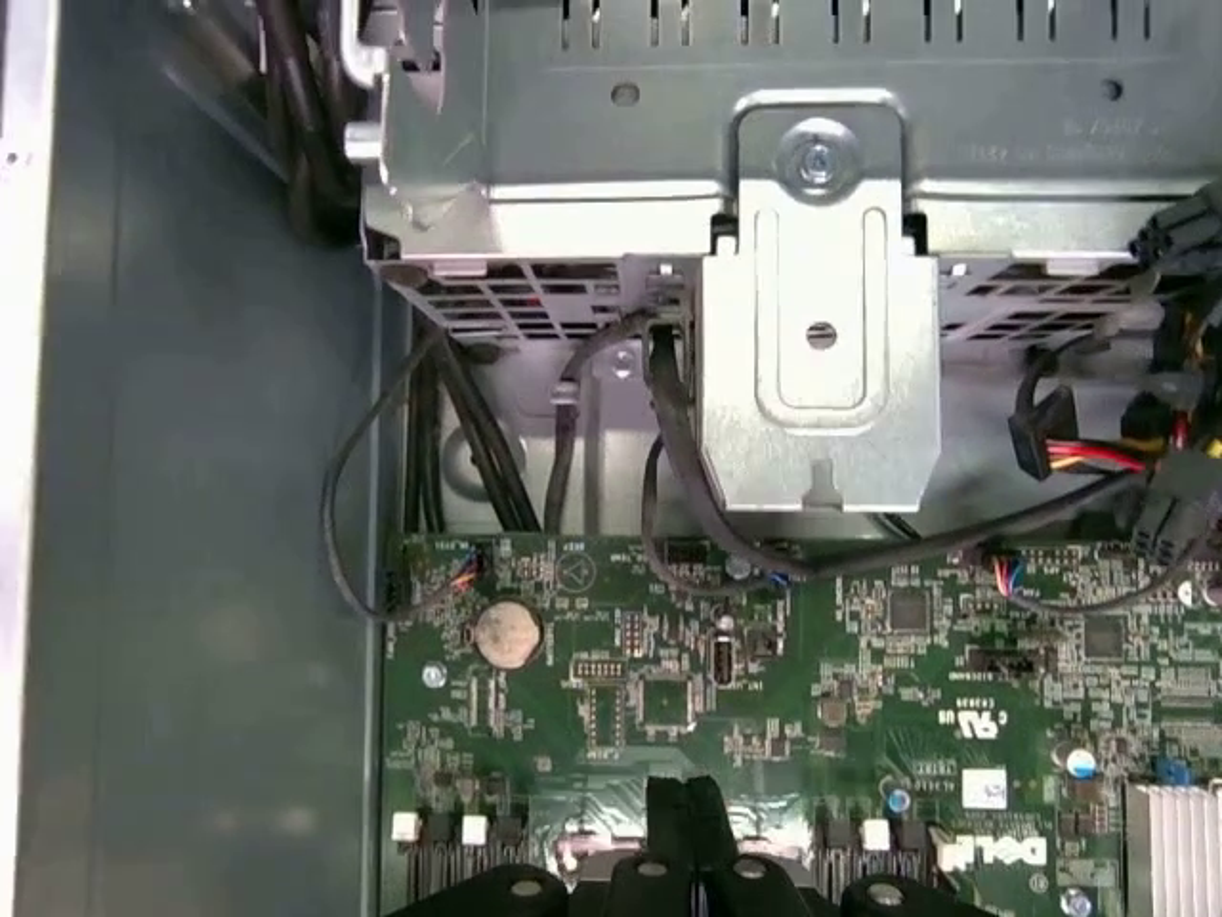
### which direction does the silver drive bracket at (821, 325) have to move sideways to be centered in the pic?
left

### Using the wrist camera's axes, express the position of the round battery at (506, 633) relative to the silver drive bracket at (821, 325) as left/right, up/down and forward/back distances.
7.5 centimeters to the left, 8.0 centimeters down and 7.5 centimeters forward

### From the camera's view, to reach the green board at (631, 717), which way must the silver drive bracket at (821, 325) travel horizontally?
left

